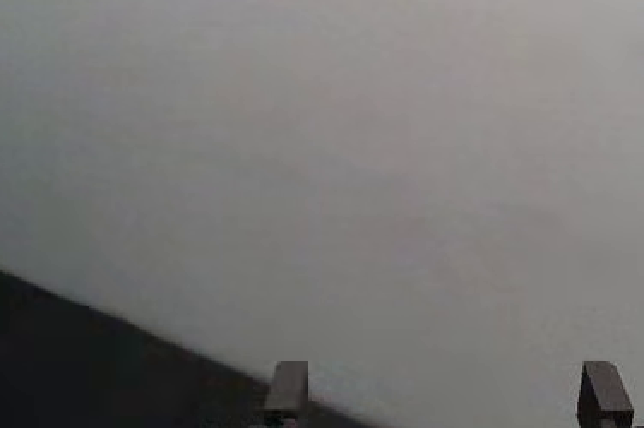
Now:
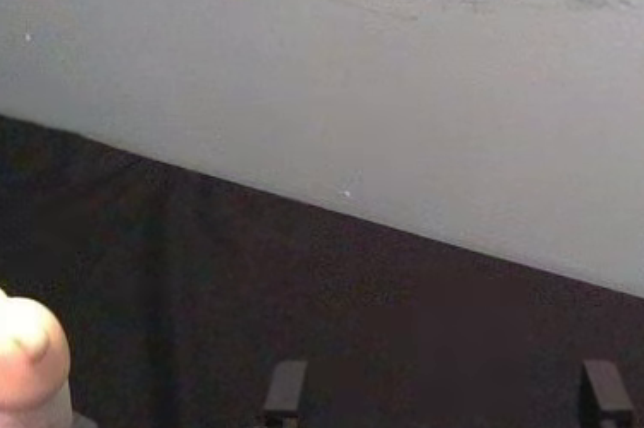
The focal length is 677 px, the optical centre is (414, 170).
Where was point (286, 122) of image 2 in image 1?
[319, 330]
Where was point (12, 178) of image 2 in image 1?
[64, 365]
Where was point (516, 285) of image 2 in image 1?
out of view
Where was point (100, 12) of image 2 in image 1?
[161, 217]
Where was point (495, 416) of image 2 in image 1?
out of view
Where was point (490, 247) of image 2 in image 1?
out of view
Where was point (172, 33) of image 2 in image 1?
[223, 242]
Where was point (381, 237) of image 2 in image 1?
out of view
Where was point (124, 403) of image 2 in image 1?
out of view
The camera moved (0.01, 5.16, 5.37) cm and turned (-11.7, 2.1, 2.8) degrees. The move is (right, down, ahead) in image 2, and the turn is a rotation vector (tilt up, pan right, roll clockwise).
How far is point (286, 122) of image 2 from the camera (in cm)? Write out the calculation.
Same point in image 1: (319, 330)
Lens distortion: small
Corrected for the turn = (319, 330) rotated by (11.7, -2.1, -2.8) degrees = (301, 194)
Shift in y = 194 - 122 = 72 px
Pixels from centre = 194 - 170 = 24 px
Depth = (focal length * move down - pixels from centre * move ahead) / shift = (677 * 5.16 - 24 * 5.37) / 72 = (3493.32 - 128.88) / 72 = 3364.44 / 72 = 46.7 cm
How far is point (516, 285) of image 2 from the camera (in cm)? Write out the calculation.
Same point in image 1: out of view, so can't triangulate
Depth by eye: about 39.3 cm
